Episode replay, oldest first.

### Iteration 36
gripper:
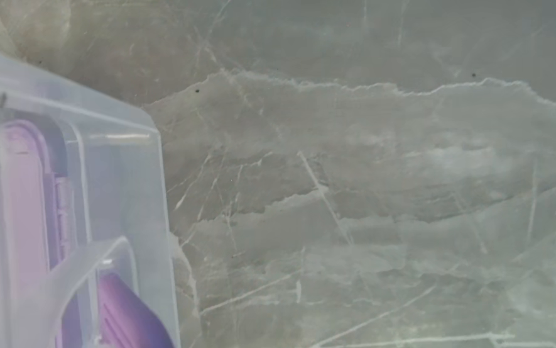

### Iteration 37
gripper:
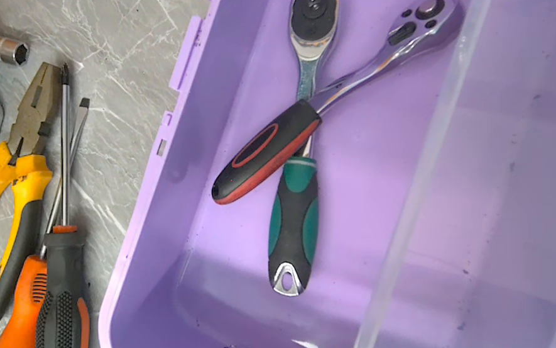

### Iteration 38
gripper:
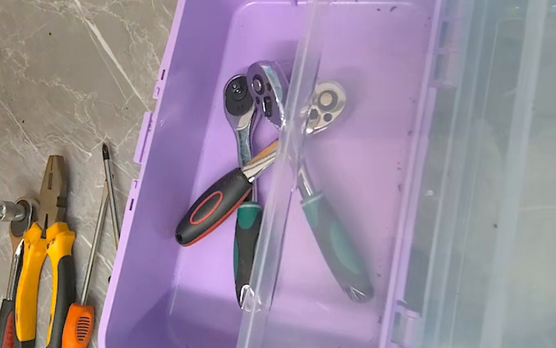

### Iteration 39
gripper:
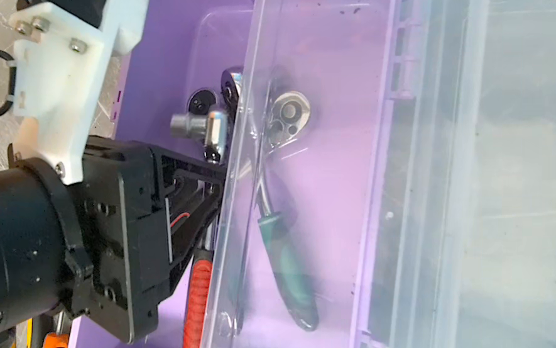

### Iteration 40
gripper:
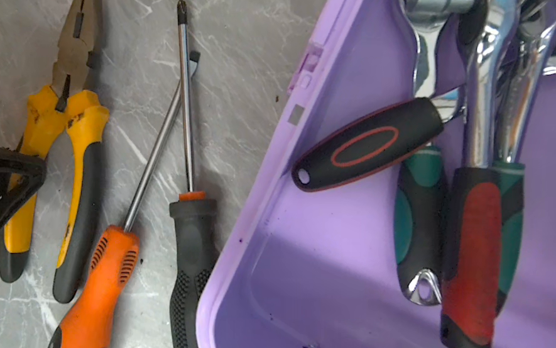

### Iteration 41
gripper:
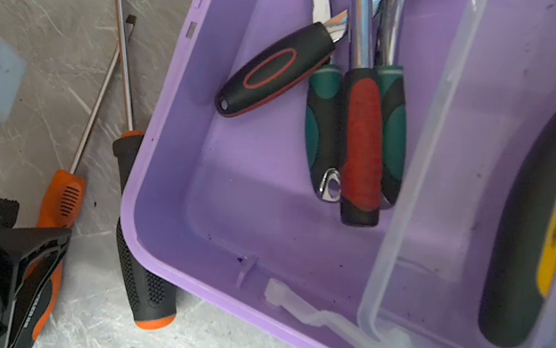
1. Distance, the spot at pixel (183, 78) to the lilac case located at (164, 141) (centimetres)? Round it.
3
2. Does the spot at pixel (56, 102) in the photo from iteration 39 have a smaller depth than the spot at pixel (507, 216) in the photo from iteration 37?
Yes.
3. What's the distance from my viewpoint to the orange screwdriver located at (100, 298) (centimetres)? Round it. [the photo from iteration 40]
21
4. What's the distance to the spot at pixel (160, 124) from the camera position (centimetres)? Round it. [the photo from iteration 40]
23
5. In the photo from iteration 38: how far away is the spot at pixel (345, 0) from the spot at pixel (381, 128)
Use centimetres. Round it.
9
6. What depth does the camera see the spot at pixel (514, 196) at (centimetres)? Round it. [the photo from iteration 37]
23
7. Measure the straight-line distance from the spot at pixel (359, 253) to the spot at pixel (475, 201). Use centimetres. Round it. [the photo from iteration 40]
6
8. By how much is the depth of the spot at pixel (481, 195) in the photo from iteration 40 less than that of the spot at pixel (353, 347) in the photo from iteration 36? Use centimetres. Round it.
5
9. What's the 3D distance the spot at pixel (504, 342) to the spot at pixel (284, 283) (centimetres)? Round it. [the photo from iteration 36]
10
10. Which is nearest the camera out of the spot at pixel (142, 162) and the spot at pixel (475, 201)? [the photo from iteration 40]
spot at pixel (475, 201)
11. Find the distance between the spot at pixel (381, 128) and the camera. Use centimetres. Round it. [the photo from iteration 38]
29
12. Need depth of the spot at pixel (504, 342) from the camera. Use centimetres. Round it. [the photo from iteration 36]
22
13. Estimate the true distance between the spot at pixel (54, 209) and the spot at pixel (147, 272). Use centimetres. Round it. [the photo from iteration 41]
7
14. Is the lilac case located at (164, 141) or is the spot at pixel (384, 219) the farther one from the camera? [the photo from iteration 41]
spot at pixel (384, 219)
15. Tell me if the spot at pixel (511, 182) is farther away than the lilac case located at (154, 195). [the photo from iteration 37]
Yes.
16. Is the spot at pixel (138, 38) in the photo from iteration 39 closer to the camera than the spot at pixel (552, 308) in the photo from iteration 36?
Yes.
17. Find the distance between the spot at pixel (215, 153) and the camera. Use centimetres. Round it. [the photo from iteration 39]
27
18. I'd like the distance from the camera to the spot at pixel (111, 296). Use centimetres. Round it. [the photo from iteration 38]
25
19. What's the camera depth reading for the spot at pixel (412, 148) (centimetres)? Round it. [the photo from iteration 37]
24
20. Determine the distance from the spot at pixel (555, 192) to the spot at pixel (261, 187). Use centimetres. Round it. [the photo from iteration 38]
16
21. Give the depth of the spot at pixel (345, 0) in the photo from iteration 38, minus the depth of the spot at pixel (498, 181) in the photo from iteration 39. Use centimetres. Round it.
5
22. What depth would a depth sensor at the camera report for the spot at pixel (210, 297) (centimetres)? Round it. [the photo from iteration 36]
26
